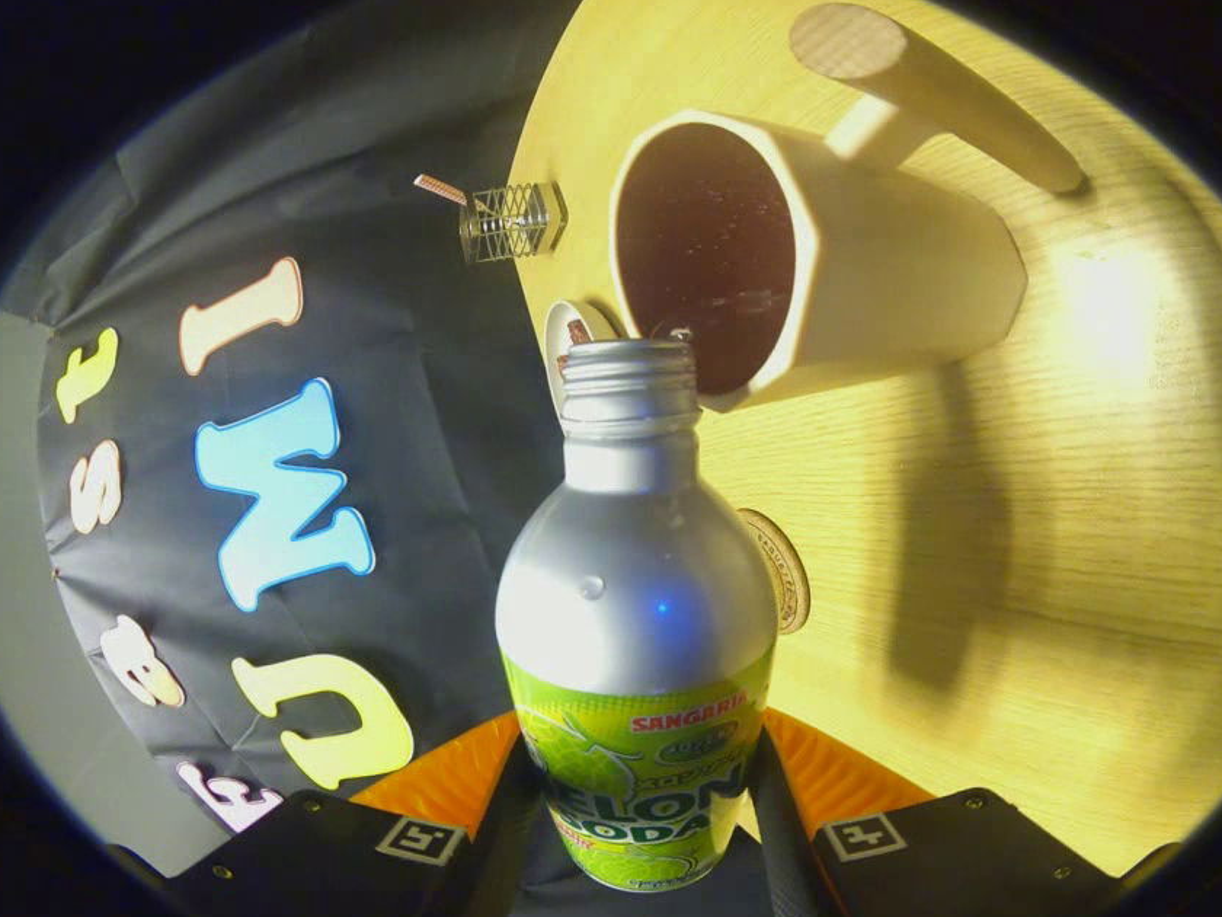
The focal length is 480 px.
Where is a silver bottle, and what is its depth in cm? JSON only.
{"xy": [632, 565], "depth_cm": 8.6}
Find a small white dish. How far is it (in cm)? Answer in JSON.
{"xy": [569, 332], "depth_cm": 44.6}
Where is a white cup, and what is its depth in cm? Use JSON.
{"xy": [879, 274], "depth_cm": 8.8}
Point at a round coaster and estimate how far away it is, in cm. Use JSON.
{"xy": [784, 568], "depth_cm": 32.1}
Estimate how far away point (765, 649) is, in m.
0.098
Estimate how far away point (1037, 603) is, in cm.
15.6
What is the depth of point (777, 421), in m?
0.272
